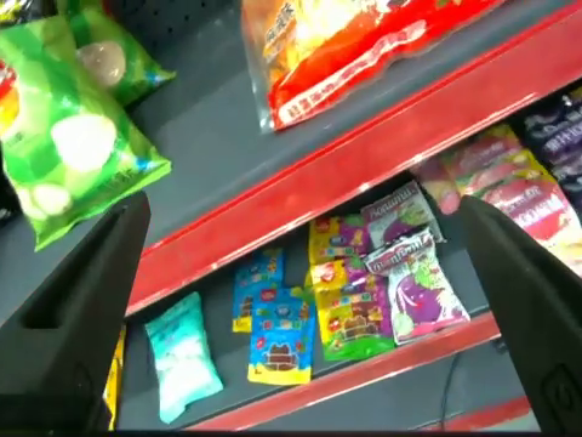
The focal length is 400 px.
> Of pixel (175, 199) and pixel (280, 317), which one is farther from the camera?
Pixel (280, 317)
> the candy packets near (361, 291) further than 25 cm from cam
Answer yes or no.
Yes
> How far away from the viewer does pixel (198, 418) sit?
~66.9 cm
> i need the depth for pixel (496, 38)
~23.1 cm
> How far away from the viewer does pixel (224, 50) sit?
~39.9 cm
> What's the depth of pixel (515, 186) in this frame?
~56.6 cm
